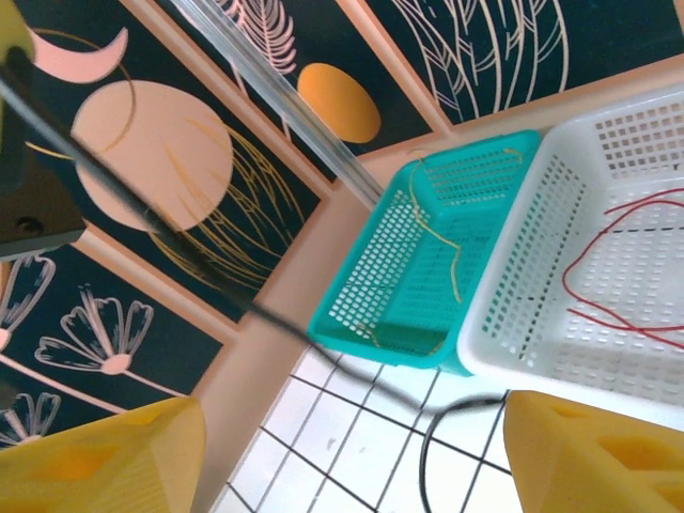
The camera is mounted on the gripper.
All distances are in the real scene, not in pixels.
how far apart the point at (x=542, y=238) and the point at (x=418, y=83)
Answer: 31.8 centimetres.
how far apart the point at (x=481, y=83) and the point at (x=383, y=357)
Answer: 40.7 centimetres.
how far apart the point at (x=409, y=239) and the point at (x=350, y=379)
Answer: 25.2 centimetres.
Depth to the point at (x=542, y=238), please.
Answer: 48.4 centimetres.
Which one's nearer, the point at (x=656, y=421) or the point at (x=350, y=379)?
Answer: The point at (x=656, y=421).
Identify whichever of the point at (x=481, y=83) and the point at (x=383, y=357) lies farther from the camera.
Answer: The point at (x=481, y=83).
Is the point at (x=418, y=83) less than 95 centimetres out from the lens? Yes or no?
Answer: Yes.
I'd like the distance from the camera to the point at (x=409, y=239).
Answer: 72.1 centimetres.
